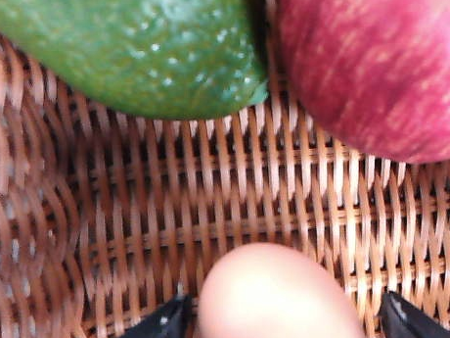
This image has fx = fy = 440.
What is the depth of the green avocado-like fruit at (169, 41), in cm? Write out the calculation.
Actual size ≈ 5.2 cm
Edge pixels: (14, 41), (263, 41)
Size in pixels = 263 - 14 = 249 px
Depth = focal length × actual size / size in pixels = 440 × 5.2 / 249 = 9.2 cm
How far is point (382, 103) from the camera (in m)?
0.087
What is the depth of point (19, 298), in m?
0.116
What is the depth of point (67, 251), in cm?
13.3
